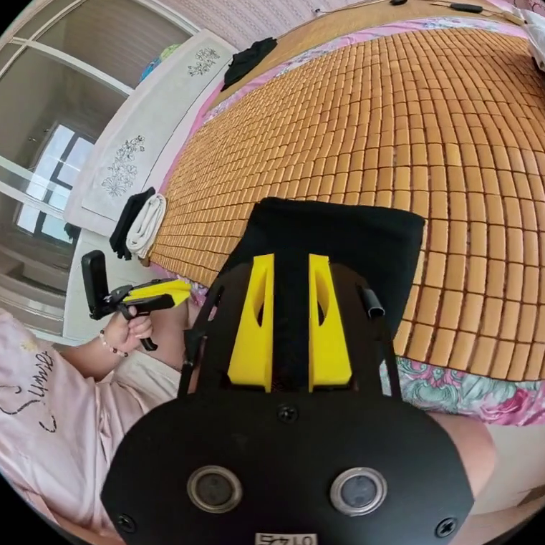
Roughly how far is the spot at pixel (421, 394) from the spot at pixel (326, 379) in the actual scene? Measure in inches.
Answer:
approximately 8.5 in
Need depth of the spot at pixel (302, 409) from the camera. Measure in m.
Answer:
approximately 0.048 m
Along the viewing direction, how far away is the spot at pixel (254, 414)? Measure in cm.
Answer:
approximately 4.7 cm
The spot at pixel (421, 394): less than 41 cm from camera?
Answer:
yes
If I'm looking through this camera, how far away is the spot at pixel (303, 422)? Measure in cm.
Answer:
approximately 4.5 cm
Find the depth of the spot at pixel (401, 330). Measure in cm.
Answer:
approximately 19.5 cm
